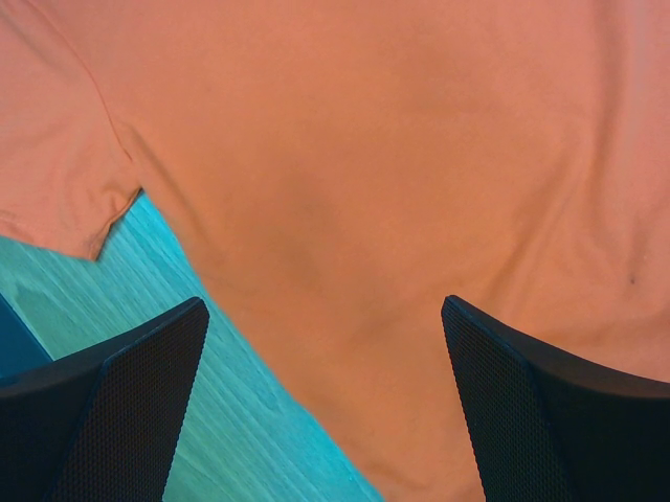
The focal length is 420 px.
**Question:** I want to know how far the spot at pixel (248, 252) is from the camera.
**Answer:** 0.293 meters.

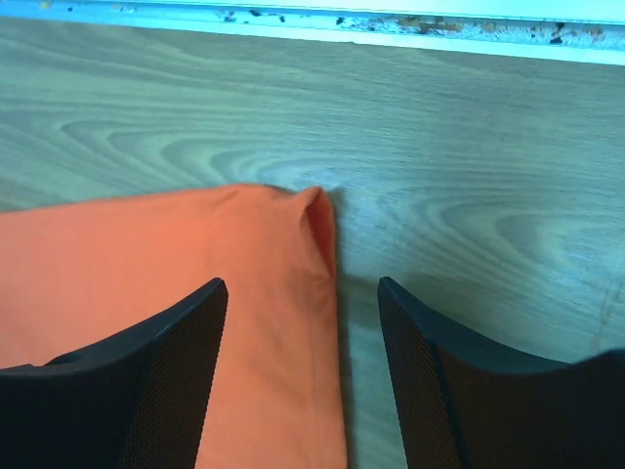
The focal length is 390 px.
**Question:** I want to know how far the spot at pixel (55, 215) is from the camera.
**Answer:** 0.262 meters.

